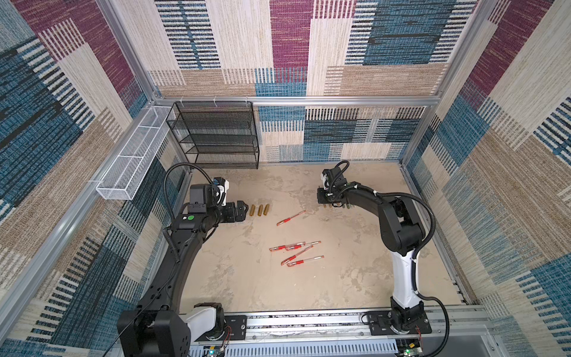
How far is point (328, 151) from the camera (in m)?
1.22
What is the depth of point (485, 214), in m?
0.76
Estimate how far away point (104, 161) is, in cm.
69.8
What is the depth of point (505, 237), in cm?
69.1
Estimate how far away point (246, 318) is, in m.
0.76
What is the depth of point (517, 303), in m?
0.66
